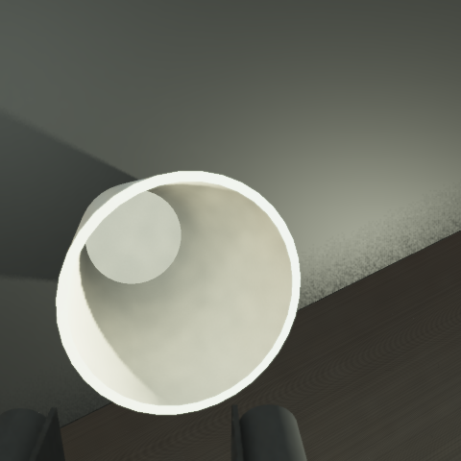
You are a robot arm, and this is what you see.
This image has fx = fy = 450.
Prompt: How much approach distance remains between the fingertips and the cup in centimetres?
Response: 13.2cm

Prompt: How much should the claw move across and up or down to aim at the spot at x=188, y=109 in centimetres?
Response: right 0.4cm / up 4.1cm

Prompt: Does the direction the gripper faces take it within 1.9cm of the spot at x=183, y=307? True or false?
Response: false

